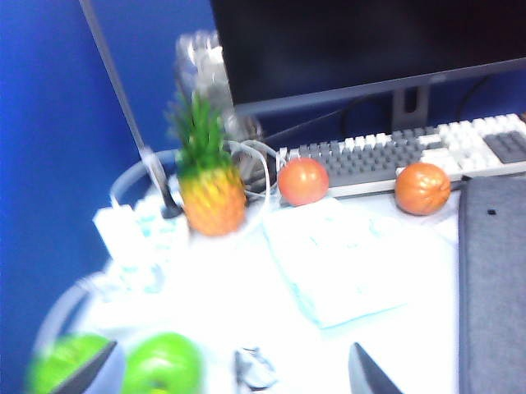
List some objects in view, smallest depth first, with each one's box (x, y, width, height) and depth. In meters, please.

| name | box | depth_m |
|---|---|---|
| green apple | [122, 332, 82, 62] | 0.330 |
| green apple | [28, 334, 80, 60] | 0.339 |
| white tissue pack | [264, 198, 158, 130] | 0.441 |
| dark gray laptop sleeve | [459, 177, 67, 217] | 0.489 |
| black computer monitor | [211, 0, 315, 113] | 0.526 |
| pineapple | [173, 95, 73, 141] | 0.541 |
| white and gray keyboard | [276, 114, 250, 83] | 0.630 |

